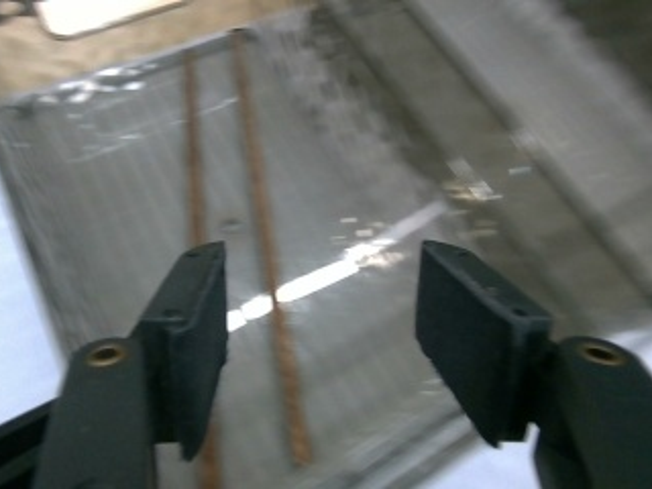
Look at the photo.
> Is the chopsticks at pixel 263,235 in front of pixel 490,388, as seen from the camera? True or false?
false
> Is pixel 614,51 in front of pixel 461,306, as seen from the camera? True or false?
false
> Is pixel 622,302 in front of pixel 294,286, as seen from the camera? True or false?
true
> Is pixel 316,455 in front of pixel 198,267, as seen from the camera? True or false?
false
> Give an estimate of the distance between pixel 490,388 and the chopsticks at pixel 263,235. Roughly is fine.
0.17 m
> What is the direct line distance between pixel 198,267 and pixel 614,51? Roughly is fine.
0.31 m
